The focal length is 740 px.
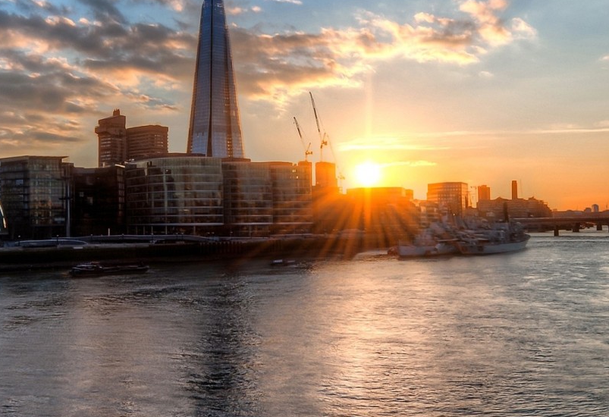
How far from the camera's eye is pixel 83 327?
32.8 metres

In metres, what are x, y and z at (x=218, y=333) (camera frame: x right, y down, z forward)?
(-3.93, 5.37, 33.07)

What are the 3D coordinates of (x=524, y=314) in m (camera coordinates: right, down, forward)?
(11.29, 5.34, 41.77)

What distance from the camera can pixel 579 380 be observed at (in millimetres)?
26275

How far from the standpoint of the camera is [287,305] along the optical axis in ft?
142

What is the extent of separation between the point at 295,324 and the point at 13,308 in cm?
1495

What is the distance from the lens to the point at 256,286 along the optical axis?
173 ft

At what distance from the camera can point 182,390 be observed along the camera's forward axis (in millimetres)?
23236

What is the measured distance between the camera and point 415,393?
24.5 meters

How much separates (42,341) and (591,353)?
21.5 meters

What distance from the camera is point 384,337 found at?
110 ft

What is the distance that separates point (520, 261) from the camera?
84751 mm

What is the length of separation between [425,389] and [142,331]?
13668mm

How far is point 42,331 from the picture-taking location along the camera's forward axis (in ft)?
104

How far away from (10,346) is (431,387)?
15.7 meters

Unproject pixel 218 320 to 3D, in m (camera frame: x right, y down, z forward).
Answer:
(-4.35, 5.33, 36.57)
